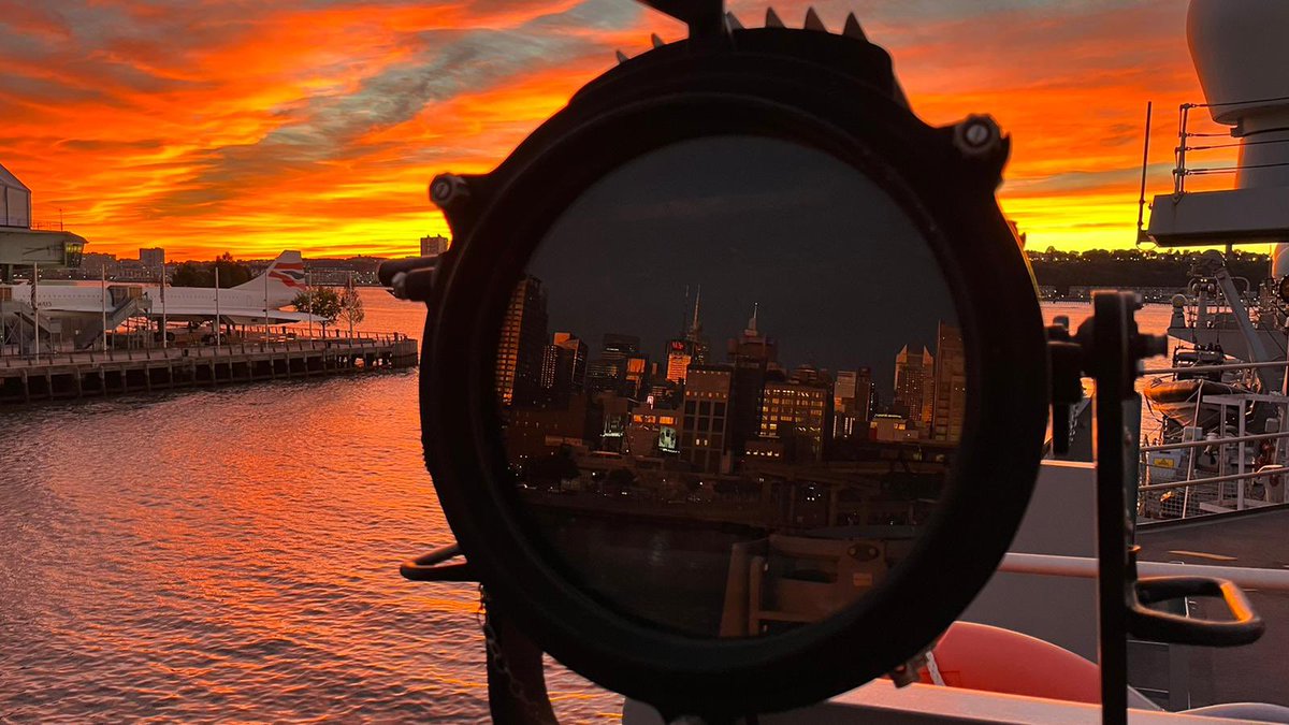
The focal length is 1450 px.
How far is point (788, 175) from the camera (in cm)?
87.4
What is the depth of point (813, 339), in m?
0.897
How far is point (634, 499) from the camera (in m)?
0.931
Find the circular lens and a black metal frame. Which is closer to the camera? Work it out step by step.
Circular lens: pixel (730, 387), depth ≈ 91.3 cm
Black metal frame: pixel (967, 256), depth ≈ 79.8 cm
Compare the depths: 79.8 < 91.3
Answer: black metal frame
